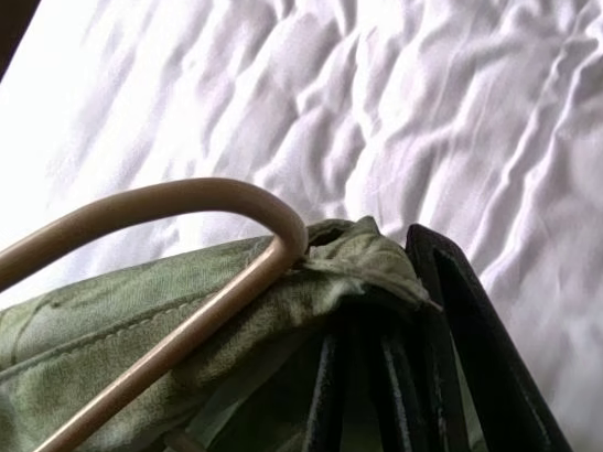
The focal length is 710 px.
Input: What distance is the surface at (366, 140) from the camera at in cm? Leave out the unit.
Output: 47.9
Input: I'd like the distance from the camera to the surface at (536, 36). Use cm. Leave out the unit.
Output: 42.6
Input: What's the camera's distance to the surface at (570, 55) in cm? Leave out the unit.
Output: 41.2
